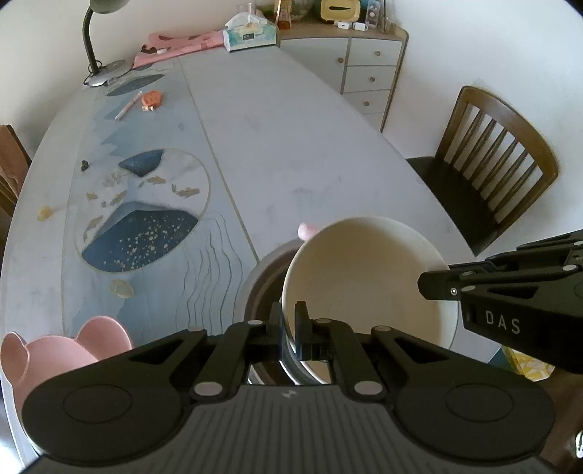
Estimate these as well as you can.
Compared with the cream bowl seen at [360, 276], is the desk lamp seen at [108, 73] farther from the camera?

Yes.

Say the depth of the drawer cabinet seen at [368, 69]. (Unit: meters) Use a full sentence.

The depth of the drawer cabinet seen at [368, 69] is 0.972 meters.

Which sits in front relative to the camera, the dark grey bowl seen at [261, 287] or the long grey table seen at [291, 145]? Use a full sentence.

The nearer to the camera, of the dark grey bowl seen at [261, 287] and the long grey table seen at [291, 145], is the dark grey bowl.

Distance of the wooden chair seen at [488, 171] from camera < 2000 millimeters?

Yes.

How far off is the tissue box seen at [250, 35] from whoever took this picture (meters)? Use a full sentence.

The distance from the camera to the tissue box seen at [250, 35] is 0.678 meters.

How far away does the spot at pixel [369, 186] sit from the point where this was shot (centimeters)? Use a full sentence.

From the lens, the spot at pixel [369, 186] is about 40.3 centimeters away.

